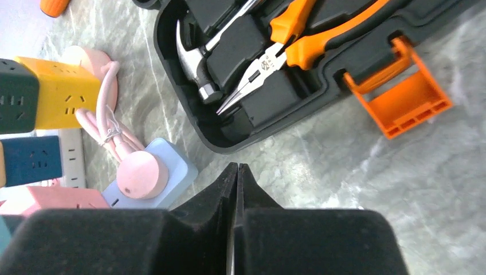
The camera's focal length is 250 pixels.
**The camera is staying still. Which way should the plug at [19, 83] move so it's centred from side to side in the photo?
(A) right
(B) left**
(A) right

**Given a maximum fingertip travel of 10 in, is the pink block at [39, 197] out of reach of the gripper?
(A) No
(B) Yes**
(A) No

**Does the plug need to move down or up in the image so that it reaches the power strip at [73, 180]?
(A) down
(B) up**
(A) down

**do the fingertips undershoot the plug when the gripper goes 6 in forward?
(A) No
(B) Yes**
(A) No

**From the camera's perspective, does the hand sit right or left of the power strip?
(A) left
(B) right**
(B) right

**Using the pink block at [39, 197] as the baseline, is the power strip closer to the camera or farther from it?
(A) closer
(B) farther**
(B) farther

